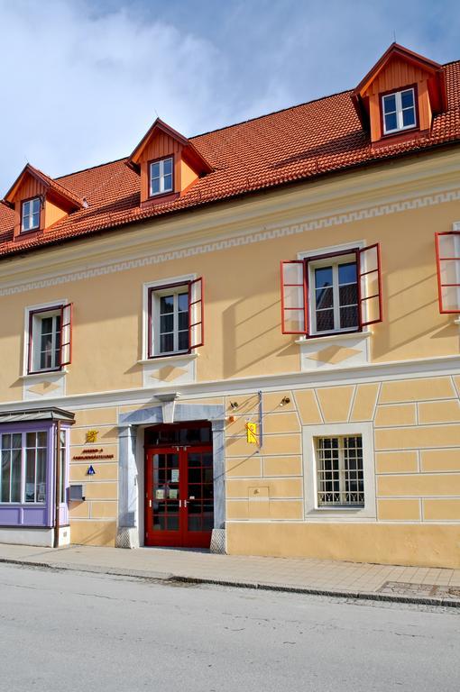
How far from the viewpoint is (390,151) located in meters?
13.5

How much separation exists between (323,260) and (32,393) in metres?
8.09

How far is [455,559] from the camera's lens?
11930 millimetres

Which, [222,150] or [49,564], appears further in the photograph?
[222,150]

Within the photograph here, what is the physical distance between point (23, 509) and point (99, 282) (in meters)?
5.58

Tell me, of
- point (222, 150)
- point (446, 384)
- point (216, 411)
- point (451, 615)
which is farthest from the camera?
point (222, 150)

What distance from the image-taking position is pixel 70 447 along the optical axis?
54.5ft

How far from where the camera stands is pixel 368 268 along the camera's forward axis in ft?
44.1

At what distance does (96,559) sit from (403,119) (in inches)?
418

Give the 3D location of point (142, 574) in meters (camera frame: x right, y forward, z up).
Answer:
(-1.49, 12.16, -3.93)

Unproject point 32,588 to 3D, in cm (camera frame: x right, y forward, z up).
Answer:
(-306, 1094, -376)

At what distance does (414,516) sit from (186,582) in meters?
4.12

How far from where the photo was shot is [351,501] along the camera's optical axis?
13.3 meters

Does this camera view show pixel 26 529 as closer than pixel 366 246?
No

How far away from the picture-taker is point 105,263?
16922 millimetres

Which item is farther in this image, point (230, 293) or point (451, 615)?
point (230, 293)

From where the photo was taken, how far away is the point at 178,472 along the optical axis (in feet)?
51.5

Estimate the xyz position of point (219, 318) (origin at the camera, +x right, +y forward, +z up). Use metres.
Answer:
(-0.22, 14.99, 0.58)

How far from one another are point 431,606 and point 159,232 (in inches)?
388

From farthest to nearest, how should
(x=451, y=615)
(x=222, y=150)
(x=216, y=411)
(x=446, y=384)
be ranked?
(x=222, y=150) → (x=216, y=411) → (x=446, y=384) → (x=451, y=615)

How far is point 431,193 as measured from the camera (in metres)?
13.1

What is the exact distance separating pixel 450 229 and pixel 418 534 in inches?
216

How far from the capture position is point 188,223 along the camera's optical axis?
1552 centimetres
